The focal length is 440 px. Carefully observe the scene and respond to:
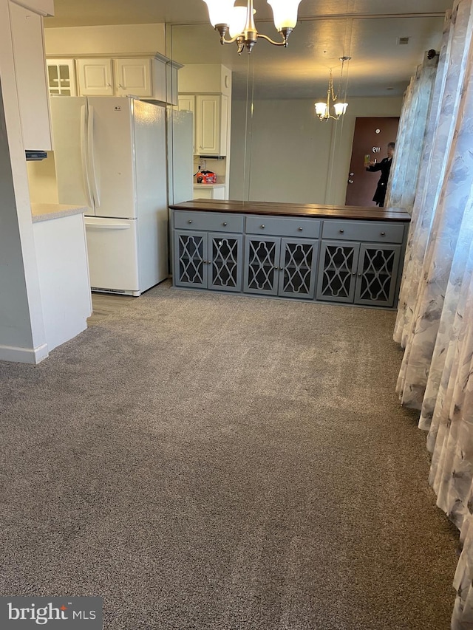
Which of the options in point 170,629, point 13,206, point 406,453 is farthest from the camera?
point 13,206

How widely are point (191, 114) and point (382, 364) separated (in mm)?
3348

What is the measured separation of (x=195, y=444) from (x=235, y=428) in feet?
0.76

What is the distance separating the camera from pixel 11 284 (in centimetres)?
274

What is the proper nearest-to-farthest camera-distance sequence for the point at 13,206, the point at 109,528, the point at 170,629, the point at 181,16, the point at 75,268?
the point at 170,629, the point at 109,528, the point at 13,206, the point at 75,268, the point at 181,16

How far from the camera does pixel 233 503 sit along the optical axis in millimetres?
1720

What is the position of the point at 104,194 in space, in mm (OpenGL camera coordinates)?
(-1189, 1086, -3982)

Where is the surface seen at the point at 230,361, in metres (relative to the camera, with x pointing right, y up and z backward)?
(-0.04, -0.31, -2.92)

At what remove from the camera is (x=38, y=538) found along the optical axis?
1538mm

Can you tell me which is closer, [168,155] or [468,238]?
[468,238]

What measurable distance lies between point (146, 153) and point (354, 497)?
3.44 metres

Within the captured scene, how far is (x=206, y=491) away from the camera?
178 cm

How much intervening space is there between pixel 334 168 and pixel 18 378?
3.39m

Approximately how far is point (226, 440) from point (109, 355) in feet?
4.03

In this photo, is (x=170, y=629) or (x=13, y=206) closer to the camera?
(x=170, y=629)

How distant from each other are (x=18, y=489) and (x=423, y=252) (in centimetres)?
237

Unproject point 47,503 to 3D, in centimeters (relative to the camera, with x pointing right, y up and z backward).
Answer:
(-72, -72, -169)

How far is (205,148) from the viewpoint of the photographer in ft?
15.9

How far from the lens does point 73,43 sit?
4.38 m

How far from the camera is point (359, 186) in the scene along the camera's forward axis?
4.38 meters

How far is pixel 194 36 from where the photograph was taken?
13.9 ft

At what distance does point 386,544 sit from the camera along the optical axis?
1.55 metres

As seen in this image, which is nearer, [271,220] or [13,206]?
[13,206]
